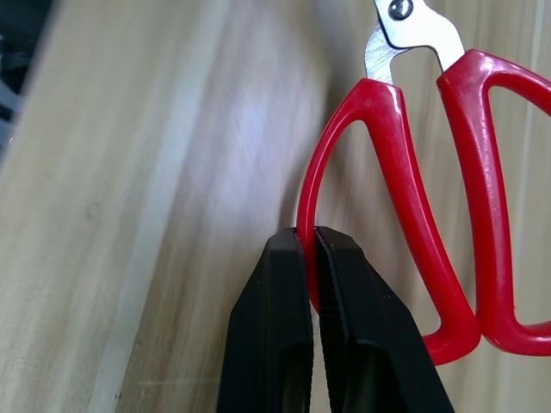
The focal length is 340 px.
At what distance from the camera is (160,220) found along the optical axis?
97 millimetres

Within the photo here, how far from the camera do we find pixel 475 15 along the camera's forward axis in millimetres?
160

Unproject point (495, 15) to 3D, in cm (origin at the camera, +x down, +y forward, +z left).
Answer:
(-9.2, 16.5, -10.9)

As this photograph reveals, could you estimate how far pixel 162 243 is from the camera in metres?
0.096

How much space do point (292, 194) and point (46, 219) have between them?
0.070m

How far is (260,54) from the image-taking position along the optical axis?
0.113 metres

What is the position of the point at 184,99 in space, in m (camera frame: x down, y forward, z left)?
(-0.032, 0.103, 0.027)

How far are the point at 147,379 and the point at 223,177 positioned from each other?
2.37 inches

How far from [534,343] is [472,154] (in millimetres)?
62

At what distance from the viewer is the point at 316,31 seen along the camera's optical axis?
12.0 centimetres

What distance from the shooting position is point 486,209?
0.339 ft

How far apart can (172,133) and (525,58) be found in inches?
6.87

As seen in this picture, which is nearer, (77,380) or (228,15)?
(77,380)

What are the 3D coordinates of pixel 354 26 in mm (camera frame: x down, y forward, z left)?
(-65, 125, -30)

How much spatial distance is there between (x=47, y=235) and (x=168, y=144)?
0.132 ft

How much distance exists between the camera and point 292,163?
11.3cm

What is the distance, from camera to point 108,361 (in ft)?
0.291

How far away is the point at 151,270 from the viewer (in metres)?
0.094
